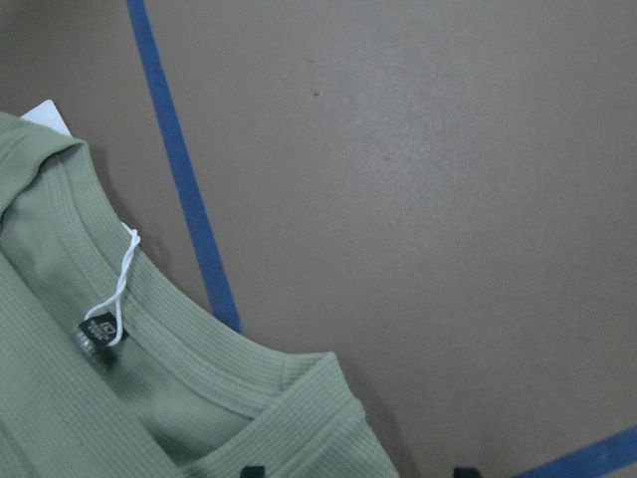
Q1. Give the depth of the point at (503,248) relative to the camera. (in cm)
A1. It's about 19 cm away.

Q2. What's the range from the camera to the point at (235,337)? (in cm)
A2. Somewhere near 19 cm.

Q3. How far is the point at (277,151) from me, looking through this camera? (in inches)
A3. About 9 in from the camera.

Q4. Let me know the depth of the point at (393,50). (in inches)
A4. Maybe 9 in.

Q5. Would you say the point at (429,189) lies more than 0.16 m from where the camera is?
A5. yep

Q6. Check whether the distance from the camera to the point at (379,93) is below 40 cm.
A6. yep

